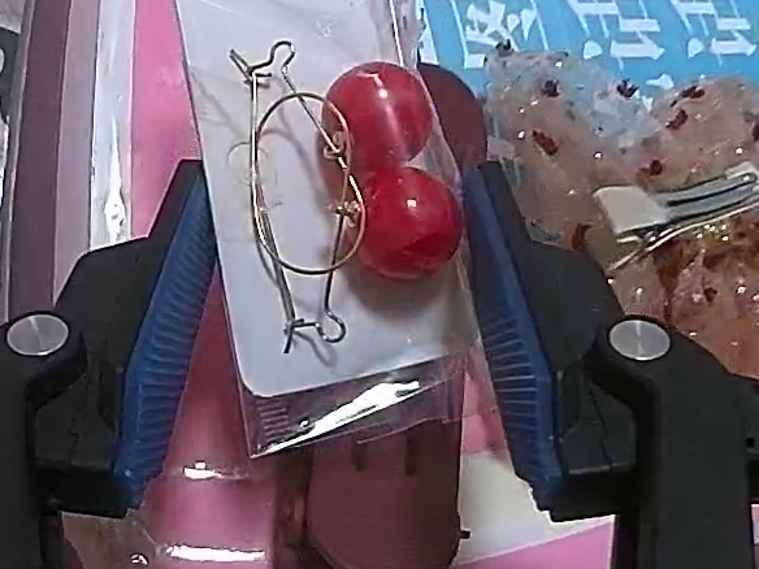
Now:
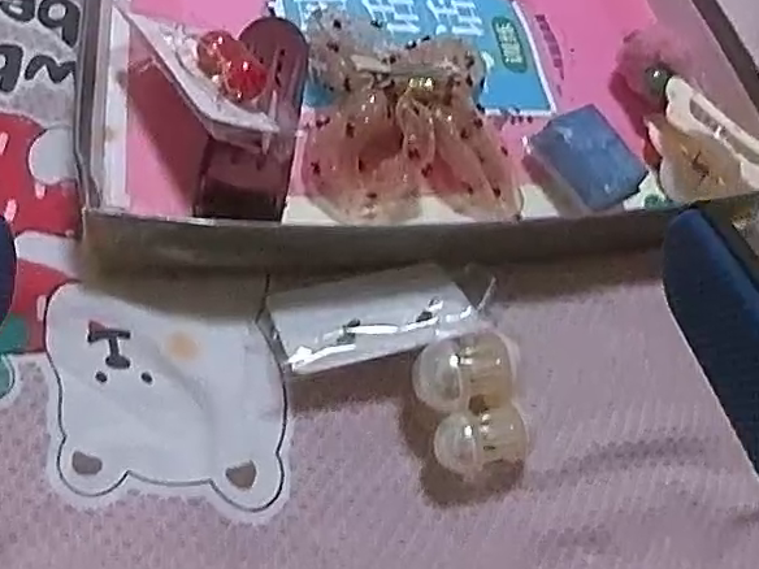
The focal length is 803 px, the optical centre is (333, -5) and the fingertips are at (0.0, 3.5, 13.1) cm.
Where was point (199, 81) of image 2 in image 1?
[283, 243]
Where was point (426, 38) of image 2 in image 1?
[687, 83]
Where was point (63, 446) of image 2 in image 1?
out of view
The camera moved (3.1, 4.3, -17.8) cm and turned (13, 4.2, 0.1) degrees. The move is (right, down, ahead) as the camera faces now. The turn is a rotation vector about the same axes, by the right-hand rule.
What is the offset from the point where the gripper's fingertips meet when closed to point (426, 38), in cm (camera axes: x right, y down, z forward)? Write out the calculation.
Match in image 1: (687, 83)
Lens distortion: noticeable, but triangulation still works here
With the camera's turn undone = (687, 83) rotated by (-13, -4.2, -0.1) degrees = (635, 269)
Shift in y = 269 - 38 = 231 px
Pixels from centre = 269 - (-5) = 274 px
Depth = (focal length * move down - pixels from centre * move ahead) / shift = (803 * 4.3 - 274 * (-17.8)) / 231 = (3452.9 - (-4877.2)) / 231 = 8330.1 / 231 = 36.1 cm
Right of the camera = (x - centre x) * depth / focal length = (426 - 333) * 36.1 / 803 = 4.2 cm
Down from the camera = (y - centre y) * depth / focal length = (38 - (-5)) * 36.1 / 803 = 1.9 cm
Offset = (right, down, depth) - fingertips = (4.2, 1.9, 36.1) - (0.0, 3.5, 13.1) = (4.2, -1.6, 23.0) cm
Would the fingertips close on that exact spot? no
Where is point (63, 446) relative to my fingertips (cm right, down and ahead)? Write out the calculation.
Match in image 1: out of view, so can't triangulate
Estimated depth: about 20.1 cm
Right of the camera: about -8.0 cm
Down from the camera: about 13.4 cm
Offset = (right, down, depth) - fingertips = (-8.0, 13.4, 20.1) - (0.0, 3.5, 13.1) = (-8.0, 9.9, 7.0) cm
Would the fingertips close on that exact spot? no
